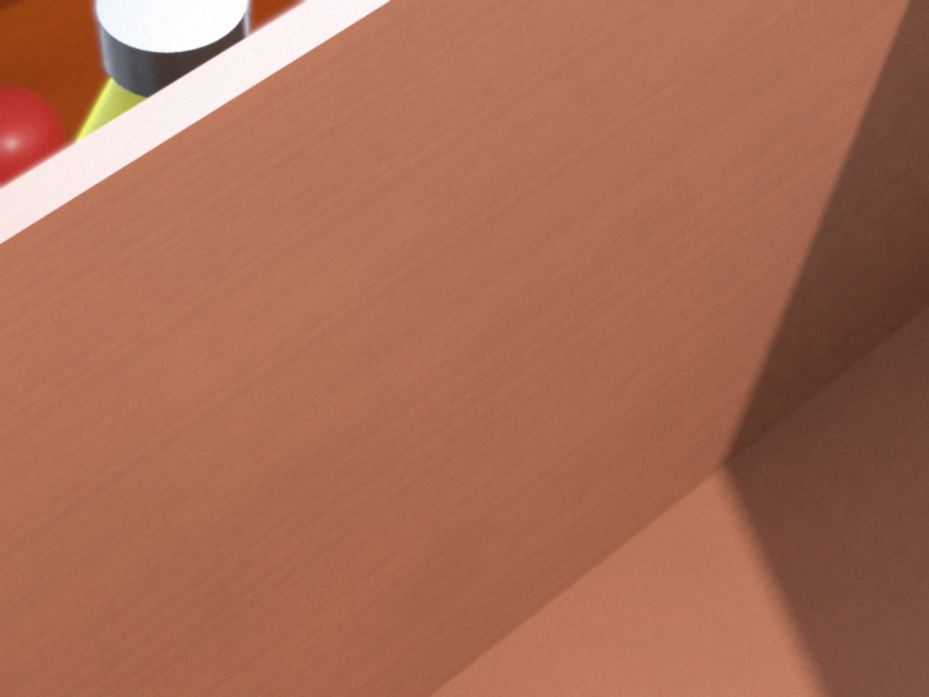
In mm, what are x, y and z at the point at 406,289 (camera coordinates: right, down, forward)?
(-12, -12, 597)

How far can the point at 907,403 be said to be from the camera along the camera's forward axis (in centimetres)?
76.4

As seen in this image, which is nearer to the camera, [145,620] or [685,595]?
[145,620]

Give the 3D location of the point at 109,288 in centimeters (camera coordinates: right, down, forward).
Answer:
(-6.3, -1.1, 52.6)

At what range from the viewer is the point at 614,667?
0.71 m

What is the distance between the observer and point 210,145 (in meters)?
0.53

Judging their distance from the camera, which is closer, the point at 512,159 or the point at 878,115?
the point at 512,159

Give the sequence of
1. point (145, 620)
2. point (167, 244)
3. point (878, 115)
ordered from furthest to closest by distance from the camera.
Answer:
1. point (878, 115)
2. point (145, 620)
3. point (167, 244)

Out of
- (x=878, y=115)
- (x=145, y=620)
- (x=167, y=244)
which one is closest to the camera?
(x=167, y=244)

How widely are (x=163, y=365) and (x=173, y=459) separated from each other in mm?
26

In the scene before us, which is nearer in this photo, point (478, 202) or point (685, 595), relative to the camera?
point (478, 202)

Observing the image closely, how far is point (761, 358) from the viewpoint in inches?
28.81

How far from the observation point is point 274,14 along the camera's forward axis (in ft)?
6.76

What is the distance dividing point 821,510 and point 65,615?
23.6cm

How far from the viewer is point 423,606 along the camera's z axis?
675 millimetres

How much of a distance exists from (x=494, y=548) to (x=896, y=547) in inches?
4.33

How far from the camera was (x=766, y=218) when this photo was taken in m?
0.69

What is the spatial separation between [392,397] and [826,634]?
15.3 centimetres

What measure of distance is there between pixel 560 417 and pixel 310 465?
0.09 metres

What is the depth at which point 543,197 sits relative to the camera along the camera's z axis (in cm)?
61.6

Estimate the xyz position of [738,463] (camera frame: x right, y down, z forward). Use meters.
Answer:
(0.069, 0.029, 0.751)

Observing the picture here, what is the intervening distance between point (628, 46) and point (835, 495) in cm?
17.7

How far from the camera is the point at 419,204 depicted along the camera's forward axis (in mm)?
584
